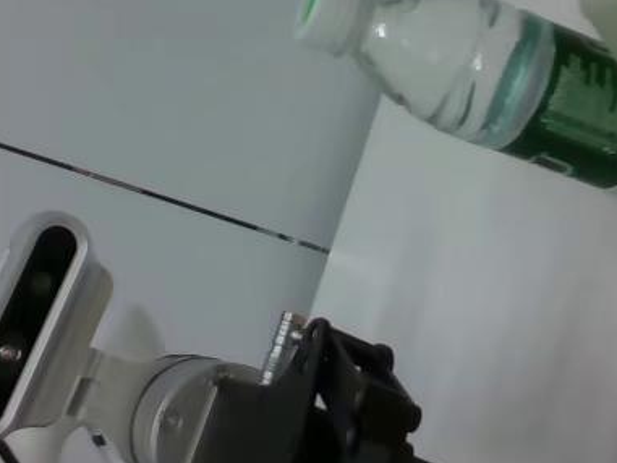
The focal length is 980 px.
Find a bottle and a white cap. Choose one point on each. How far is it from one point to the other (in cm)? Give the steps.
Bottle: at (504, 80), depth ≈ 38.7 cm
White cap: at (336, 2), depth ≈ 38.1 cm
Difference in the image plane ≈ 7.3 cm
Depth difference = 38.7 - 38.1 = 0.6 cm
Total distance = sqrt(difference in the image plane^2 + depth difference^2) = sqrt(7.3^2 + 0.6^2) = 7.3 cm
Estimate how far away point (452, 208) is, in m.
0.63
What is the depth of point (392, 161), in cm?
76.4
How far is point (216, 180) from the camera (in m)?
0.84
